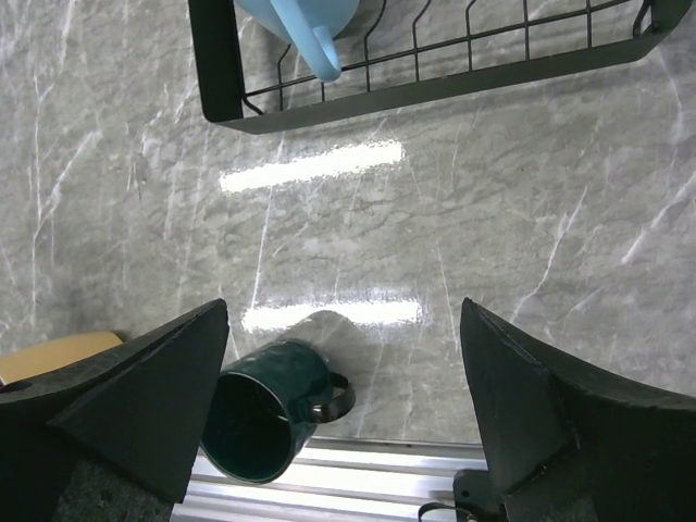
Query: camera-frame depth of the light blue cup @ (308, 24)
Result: 25.0cm
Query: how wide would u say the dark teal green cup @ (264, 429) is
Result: 7.9cm
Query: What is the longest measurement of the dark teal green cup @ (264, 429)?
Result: 11.4cm
